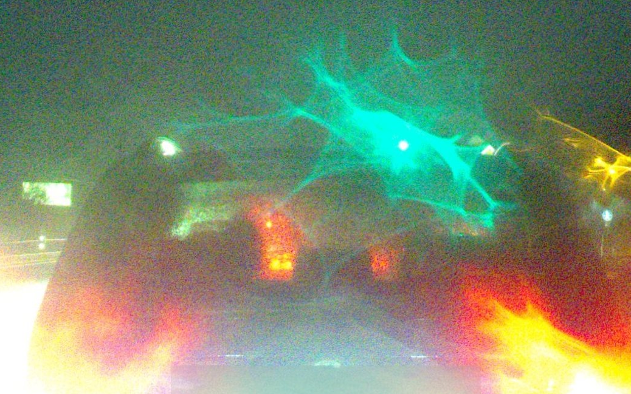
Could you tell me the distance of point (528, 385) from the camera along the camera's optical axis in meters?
5.27

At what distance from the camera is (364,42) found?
17.3 feet

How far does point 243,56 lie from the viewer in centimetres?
526

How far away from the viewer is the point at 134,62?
5376mm

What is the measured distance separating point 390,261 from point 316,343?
0.93 feet

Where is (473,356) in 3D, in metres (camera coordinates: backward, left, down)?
(-5.31, -0.40, 0.40)

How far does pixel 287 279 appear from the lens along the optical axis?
532 centimetres

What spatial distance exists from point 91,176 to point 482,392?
1.17 m

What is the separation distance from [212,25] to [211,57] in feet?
0.49

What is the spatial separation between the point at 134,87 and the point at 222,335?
2.18 feet

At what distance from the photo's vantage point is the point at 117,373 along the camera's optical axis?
210 inches

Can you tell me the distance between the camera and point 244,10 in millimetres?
5408

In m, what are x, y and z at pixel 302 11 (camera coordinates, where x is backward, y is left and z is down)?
(-5.37, 0.03, -0.47)

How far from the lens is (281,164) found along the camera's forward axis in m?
5.59

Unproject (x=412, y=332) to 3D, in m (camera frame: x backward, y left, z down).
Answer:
(-5.30, -0.25, 0.34)

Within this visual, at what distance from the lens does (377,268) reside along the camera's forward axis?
5356 millimetres

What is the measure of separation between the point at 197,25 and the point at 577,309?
1.21 m

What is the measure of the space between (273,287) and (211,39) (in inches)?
26.0
